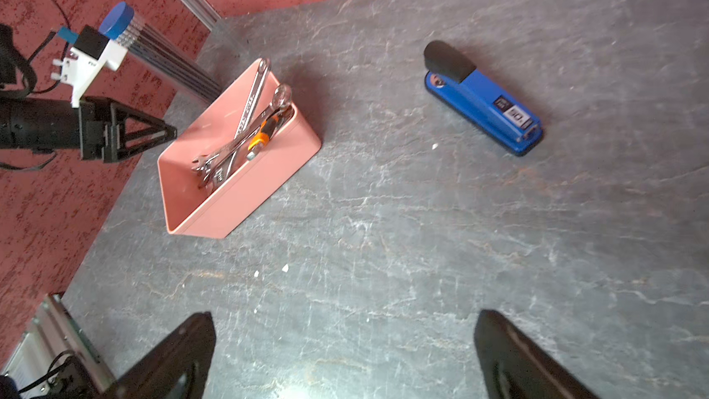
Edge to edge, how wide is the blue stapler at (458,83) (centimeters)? Approximately 4.8 cm.
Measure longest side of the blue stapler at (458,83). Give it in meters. Best guess, 0.151 m.
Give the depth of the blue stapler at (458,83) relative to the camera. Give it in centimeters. Its depth is about 31.1 cm.
